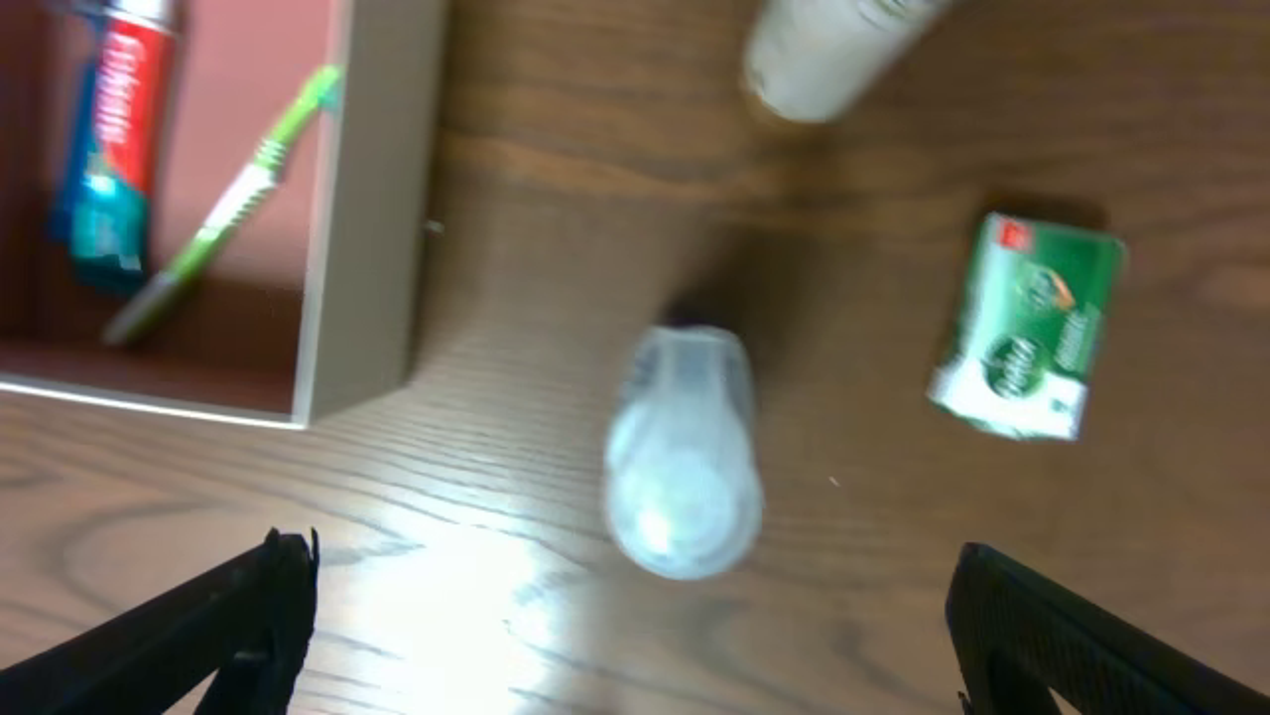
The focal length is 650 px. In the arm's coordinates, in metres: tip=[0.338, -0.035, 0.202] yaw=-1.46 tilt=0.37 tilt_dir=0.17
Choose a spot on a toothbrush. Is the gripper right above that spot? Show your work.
Toothbrush: at (258, 179)
Where the gripper would land: (634, 499)
Offset right in the image: about -0.184 m
Offset up in the image: about 0.105 m
Image right, in the arm's axes = (cos(yaw), sin(yaw)) = (cos(-1.46), sin(-1.46)) = (0.111, -0.994)
Image up, in the arm's axes = (-sin(yaw), cos(yaw)) = (0.994, 0.111)
Move = offset right * image right + offset up * image up = -0.184 * (0.111, -0.994) + 0.105 * (0.994, 0.111) = (0.084, 0.195) m
Target = tip + move = (0.338, -0.035) + (0.084, 0.195) = (0.422, 0.160) m
Length of the move = sqrt(0.084^2 + 0.195^2) = 0.212 m
Lined up (within 0.02 m)? 0.212 >= 0.02, so no
